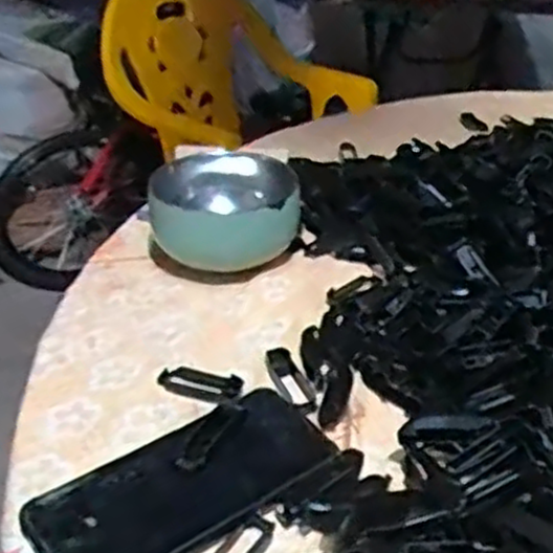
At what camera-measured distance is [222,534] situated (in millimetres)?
417

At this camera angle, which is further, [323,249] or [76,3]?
[76,3]

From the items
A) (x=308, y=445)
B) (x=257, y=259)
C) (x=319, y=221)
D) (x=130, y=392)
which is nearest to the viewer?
(x=308, y=445)

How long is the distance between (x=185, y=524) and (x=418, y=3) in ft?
6.698

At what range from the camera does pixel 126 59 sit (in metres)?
1.603

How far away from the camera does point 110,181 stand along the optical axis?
7.175 ft

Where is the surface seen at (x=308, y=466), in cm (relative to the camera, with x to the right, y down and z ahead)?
(1.8, 10.6, 45.0)

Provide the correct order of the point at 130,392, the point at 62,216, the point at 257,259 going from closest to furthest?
the point at 130,392 < the point at 257,259 < the point at 62,216

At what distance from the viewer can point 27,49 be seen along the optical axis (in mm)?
2194

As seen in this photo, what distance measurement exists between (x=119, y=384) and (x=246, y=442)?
4.24 inches

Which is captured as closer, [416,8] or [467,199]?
[467,199]

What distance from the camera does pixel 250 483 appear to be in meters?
0.438

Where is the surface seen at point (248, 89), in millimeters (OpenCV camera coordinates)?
(-77, -518, 2139)

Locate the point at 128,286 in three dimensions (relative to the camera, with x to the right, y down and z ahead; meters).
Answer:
(-0.117, 0.007, 0.625)

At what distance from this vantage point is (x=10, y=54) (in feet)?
7.201

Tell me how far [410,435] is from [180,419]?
14.1 cm

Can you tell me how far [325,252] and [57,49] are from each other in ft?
5.922

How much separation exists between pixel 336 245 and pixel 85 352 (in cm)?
23.2

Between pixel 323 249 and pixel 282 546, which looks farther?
pixel 323 249

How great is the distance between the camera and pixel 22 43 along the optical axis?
2.191 m

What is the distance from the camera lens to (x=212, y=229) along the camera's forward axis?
24.07 inches

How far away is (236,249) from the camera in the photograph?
61.6 cm

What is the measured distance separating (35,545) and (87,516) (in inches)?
1.11
